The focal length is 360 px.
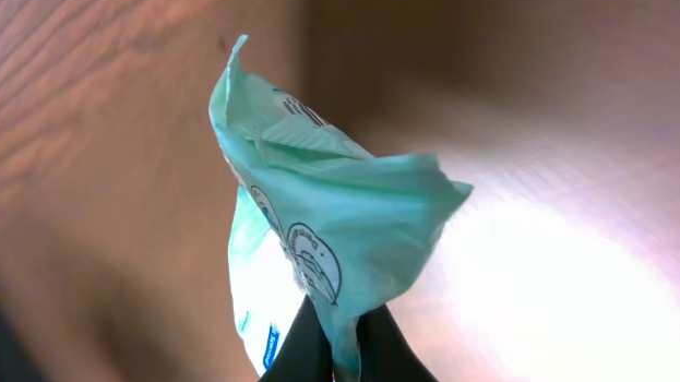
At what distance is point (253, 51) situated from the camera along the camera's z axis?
0.506 ft

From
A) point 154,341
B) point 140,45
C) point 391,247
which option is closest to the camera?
point 391,247

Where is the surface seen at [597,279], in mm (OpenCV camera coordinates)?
(98, 34, 134)

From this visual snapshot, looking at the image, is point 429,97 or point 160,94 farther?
point 160,94

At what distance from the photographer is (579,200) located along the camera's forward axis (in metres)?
0.128

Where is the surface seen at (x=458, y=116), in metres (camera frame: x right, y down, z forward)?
(0.045, -0.028, 0.133)

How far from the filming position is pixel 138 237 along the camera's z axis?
227mm

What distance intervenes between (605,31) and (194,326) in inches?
10.26

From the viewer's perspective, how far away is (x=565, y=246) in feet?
0.441

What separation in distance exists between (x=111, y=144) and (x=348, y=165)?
19.1cm

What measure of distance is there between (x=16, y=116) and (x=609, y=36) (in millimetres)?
326

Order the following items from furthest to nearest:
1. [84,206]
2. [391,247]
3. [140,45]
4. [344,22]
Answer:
[84,206] > [140,45] > [344,22] > [391,247]

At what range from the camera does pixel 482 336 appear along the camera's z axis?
6.30 inches

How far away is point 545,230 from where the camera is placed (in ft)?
0.444

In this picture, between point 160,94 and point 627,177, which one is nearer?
point 627,177

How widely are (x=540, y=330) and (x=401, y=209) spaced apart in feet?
0.389

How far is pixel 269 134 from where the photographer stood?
80 mm

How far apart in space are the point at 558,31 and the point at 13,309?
472 millimetres

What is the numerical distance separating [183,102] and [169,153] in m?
0.032

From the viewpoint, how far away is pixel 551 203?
0.431 feet

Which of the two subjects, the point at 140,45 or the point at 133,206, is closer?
the point at 140,45

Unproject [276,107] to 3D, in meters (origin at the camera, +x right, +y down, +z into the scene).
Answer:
(-0.016, -0.021, 0.087)

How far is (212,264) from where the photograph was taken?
209 mm
